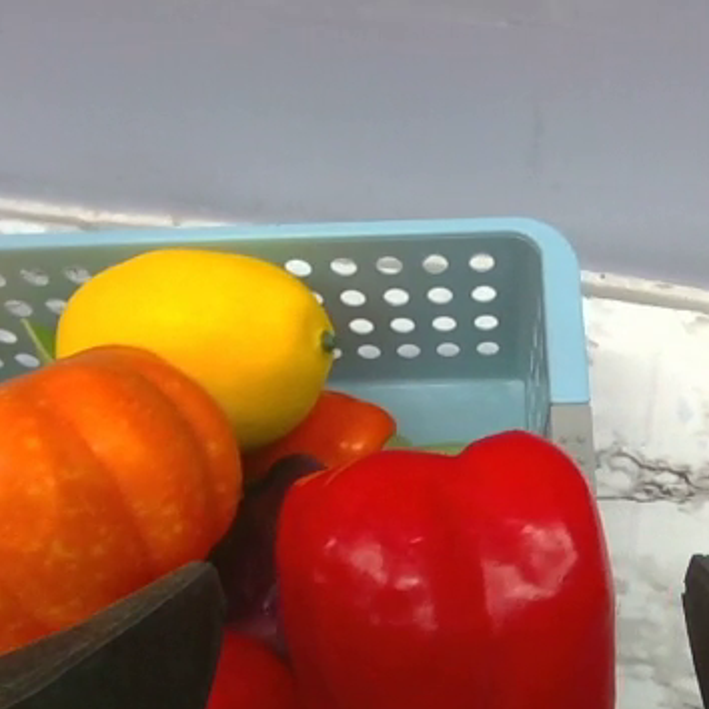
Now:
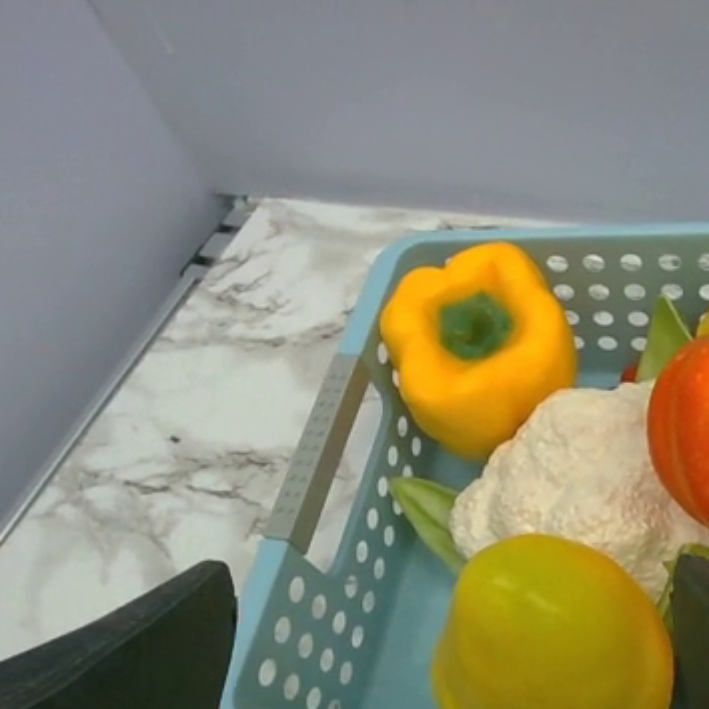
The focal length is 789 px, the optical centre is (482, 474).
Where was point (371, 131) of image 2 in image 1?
out of view
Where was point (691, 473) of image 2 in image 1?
out of view
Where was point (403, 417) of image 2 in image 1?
out of view
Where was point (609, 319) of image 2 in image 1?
[11, 338]
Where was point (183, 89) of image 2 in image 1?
out of view
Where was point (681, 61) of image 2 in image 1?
[49, 24]
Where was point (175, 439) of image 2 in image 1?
out of view
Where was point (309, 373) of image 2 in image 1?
out of view
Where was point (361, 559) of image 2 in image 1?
out of view
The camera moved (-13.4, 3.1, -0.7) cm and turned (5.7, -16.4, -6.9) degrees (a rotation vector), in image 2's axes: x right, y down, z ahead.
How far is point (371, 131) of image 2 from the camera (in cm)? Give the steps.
Same point in image 1: out of view, so can't triangulate
Depth by eye ~ 44.5 cm
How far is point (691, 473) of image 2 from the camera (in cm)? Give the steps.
Same point in image 1: out of view, so can't triangulate
Depth by eye ~ 19.6 cm
